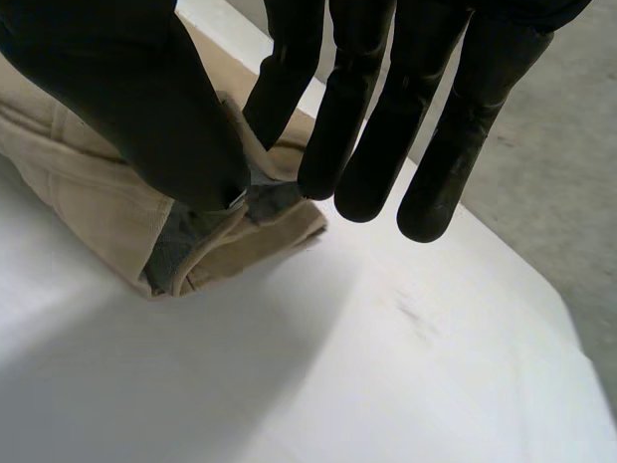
Question: distance camera the spot at [40, 293]
Answer in inches. Answer in JSON.
Answer: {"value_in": 5.8}

Question: Is the spot at [356, 431] nearer the camera than the spot at [345, 281], or is it the reverse? Answer in JSON.
Answer: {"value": "spot at [356, 431]"}

Question: Looking at this photo, is the spot at [553, 277] or the spot at [341, 436] farther from where the picture was taken? Answer in JSON.
Answer: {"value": "spot at [553, 277]"}

Question: Tell me whether the spot at [553, 250] is closer to the camera than the spot at [487, 370]. Answer in JSON.
Answer: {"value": false}

Question: Judging from the image, how far is the spot at [553, 277] from the spot at [40, 293]? Answer in inches. Answer in JSON.
Answer: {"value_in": 26.6}

